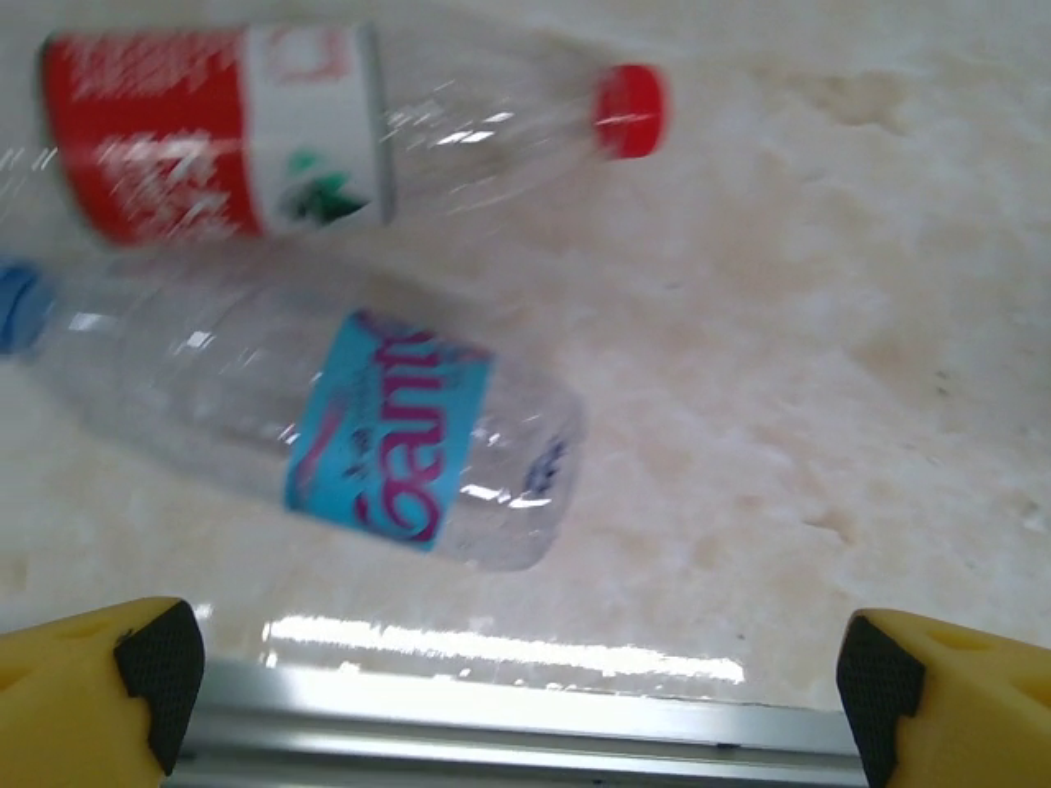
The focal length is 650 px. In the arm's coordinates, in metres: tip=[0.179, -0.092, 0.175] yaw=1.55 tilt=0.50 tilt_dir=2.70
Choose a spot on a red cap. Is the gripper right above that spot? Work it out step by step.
Red cap: at (633, 97)
Going straight down, the gripper lands at: (447, 516)
Offset right in the picture ≈ 0.066 m
Offset up in the picture ≈ 0.138 m
Picture right, in the arm's axes = (cos(yaw), sin(yaw)) = (cos(1.55), sin(1.55)) = (0.021, 1.000)
Picture up, in the arm's axes = (-sin(yaw), cos(yaw)) = (-1.000, 0.021)
Move = offset right × picture right + offset up × picture up = 0.066 × (0.021, 1.000) + 0.138 × (-1.000, 0.021) = (-0.137, 0.069) m
Target = tip + move = (0.179, -0.092) + (-0.137, 0.069) = (0.042, -0.023) m
Distance to move = √((-0.137)² + 0.069²) = 0.153 m
Lined up (within 0.02 m)? 0.153 ≥ 0.02, so no
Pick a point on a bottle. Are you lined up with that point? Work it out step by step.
Bottle: at (385, 427)
Going straight down, the gripper lands at: (447, 516)
Offset right in the picture ≈ -0.018 m
Offset up in the picture ≈ 0.026 m
Picture right, in the arm's axes = (cos(yaw), sin(yaw)) = (cos(1.55), sin(1.55)) = (0.021, 1.000)
Picture up, in the arm's axes = (-sin(yaw), cos(yaw)) = (-1.000, 0.021)
Move = offset right × picture right + offset up × picture up = -0.018 × (0.021, 1.000) + 0.026 × (-1.000, 0.021) = (-0.026, -0.017) m
Target = tip + move = (0.179, -0.092) + (-0.026, -0.017) = (0.153, -0.109) m
Distance to move = √((-0.026)² + (-0.017)²) = 0.031 m
Lined up (within 0.02 m)? 0.031 ≥ 0.02, so no
